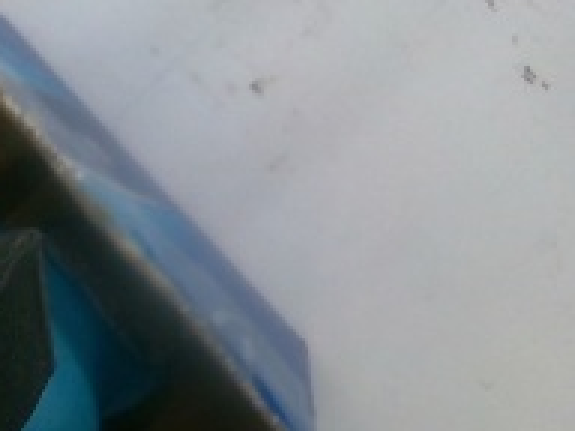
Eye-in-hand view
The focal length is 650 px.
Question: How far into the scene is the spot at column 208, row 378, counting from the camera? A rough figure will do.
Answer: 33 centimetres

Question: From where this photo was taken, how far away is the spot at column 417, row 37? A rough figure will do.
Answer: 35 centimetres

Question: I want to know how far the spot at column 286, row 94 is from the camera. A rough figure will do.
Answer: 34 centimetres

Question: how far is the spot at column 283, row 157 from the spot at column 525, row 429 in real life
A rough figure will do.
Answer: 19 centimetres

